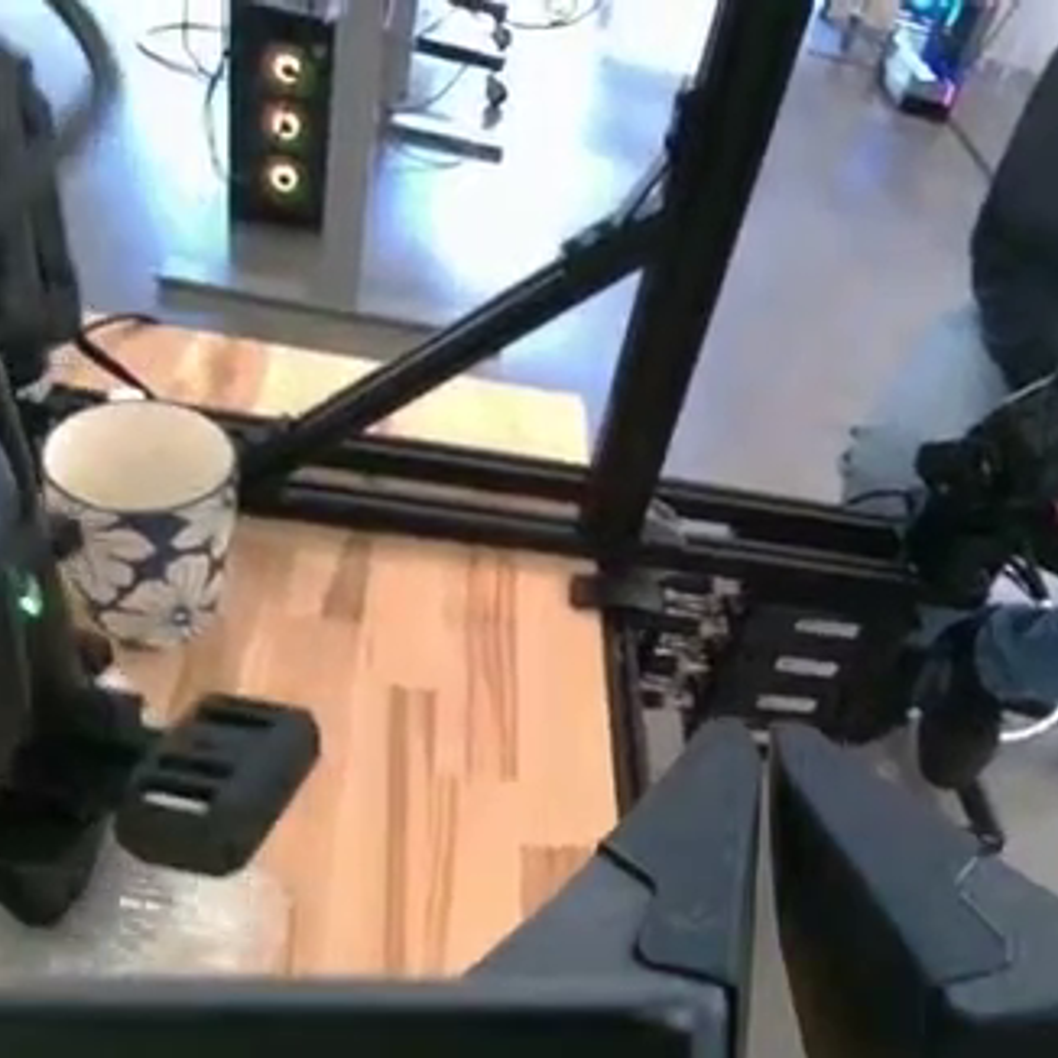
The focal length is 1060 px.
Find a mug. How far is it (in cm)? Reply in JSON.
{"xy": [141, 459], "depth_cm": 48.9}
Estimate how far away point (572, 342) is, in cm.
214.9
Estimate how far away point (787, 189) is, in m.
3.32
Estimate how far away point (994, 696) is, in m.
1.49
